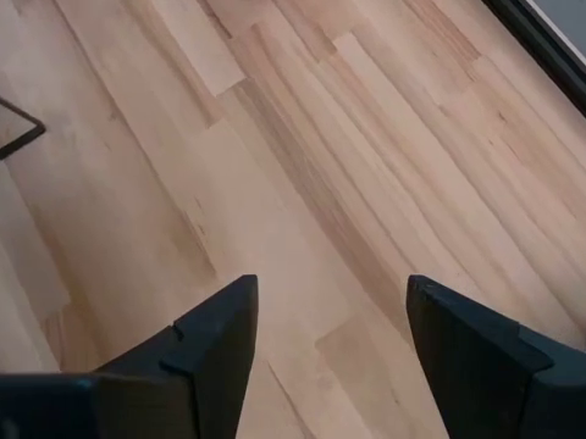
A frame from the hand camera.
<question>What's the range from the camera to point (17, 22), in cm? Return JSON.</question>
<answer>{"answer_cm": 47}</answer>
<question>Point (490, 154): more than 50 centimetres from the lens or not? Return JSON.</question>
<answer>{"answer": false}</answer>
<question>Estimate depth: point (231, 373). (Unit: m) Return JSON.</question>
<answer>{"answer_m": 0.08}</answer>
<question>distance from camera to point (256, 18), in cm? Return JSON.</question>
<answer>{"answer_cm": 44}</answer>
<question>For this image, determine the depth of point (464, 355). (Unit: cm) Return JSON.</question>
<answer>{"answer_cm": 8}</answer>
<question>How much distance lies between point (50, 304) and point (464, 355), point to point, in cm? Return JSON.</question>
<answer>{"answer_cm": 44}</answer>
